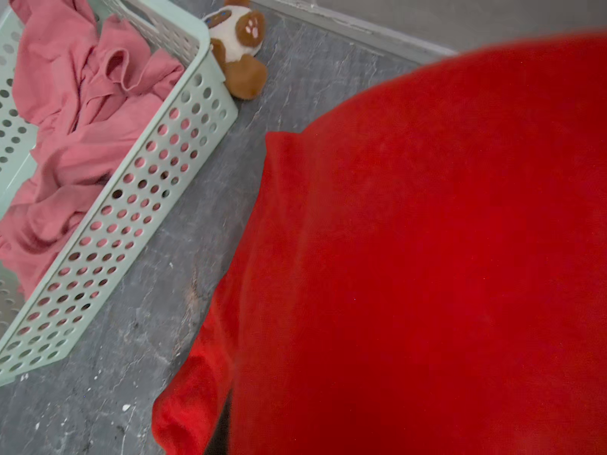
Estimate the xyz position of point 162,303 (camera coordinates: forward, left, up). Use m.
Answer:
(0.236, 0.140, -0.070)

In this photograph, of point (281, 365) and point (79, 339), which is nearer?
point (281, 365)

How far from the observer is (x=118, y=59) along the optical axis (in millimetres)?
230

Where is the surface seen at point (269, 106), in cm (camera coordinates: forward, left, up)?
(24.7, 3.5, 11.1)

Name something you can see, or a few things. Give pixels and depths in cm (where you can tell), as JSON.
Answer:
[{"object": "mint-green basket", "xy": [139, 205], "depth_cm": 20.6}, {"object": "red cloth", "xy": [431, 236]}, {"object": "brown-and-white plush toy", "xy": [238, 51], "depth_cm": 22.9}]

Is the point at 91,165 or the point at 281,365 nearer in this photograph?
the point at 281,365

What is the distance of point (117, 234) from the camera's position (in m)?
0.20

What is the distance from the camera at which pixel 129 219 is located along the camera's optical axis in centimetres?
20.6

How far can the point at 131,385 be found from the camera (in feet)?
0.75

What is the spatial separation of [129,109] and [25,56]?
0.528 ft

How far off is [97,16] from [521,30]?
0.42m

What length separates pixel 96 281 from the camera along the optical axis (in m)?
0.21

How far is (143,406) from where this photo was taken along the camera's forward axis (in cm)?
22.4

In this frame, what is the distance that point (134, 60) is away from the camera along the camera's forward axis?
0.767 feet

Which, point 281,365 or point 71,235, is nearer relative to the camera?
point 281,365

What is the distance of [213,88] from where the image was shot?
0.652ft

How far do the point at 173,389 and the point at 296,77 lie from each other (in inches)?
11.22

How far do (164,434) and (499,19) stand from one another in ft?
1.33
